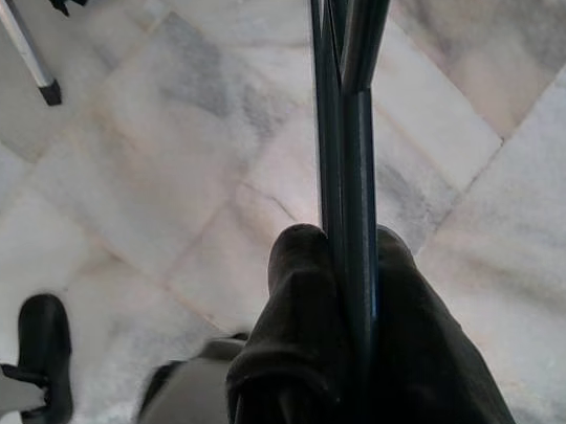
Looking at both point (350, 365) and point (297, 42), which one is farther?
point (297, 42)

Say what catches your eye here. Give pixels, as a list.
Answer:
- dark thin-barred hanger (344, 119)

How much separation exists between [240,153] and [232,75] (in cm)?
12.8

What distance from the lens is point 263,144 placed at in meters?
0.665

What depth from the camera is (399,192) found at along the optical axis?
67.1cm

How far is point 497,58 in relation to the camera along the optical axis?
0.709 m

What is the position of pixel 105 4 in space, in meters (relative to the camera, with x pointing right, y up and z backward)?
(-0.288, 0.337, -0.675)

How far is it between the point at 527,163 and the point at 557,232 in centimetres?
11.8

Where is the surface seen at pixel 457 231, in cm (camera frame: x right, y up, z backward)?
(27.2, -3.1, -67.1)

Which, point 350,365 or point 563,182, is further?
point 563,182

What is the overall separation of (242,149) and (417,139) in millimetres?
278

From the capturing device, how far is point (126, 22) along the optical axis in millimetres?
674

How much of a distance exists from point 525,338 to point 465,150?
0.306 metres

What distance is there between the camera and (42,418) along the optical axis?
1.885 ft

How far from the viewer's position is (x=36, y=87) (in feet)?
2.139

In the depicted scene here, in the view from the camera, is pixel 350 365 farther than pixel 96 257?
No

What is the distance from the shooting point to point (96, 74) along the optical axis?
66.1cm

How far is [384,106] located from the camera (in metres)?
0.685
